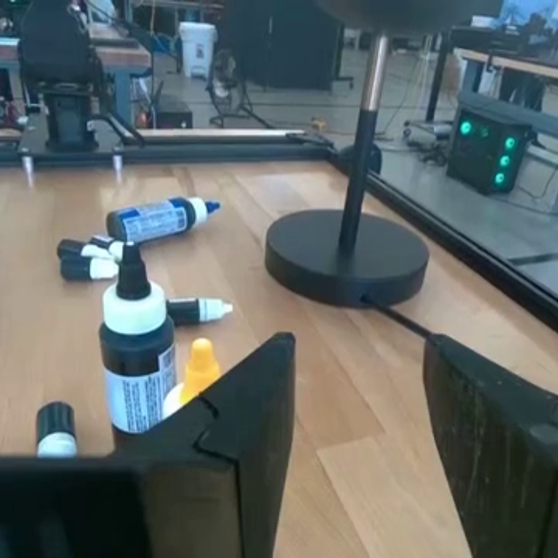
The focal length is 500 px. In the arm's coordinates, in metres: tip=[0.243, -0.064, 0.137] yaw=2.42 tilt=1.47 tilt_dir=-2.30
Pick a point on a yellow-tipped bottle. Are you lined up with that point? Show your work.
Yellow-tipped bottle: at (202, 366)
Spot straight below the gripper: below the image
Offset right in the image ≈ -0.042 m
Offset up in the image ≈ 0.044 m
Image right, in the arm's axes = (cos(yaw), sin(yaw)) = (cos(2.42), sin(2.42)) = (-0.751, 0.661)
Image up, in the arm's axes = (-sin(yaw), cos(yaw)) = (-0.661, -0.751)
Move = offset right · image right + offset up · image up = -0.042 · (-0.751, 0.661) + 0.044 · (-0.661, -0.751) = (0.002, -0.061) m
Target = tip + move = (0.243, -0.064) + (0.002, -0.061) = (0.245, -0.125) m
Length of the move = √(0.002² + (-0.061)²) = 0.061 m
Lined up (within 0.02 m)? 0.061 ≥ 0.02, so no
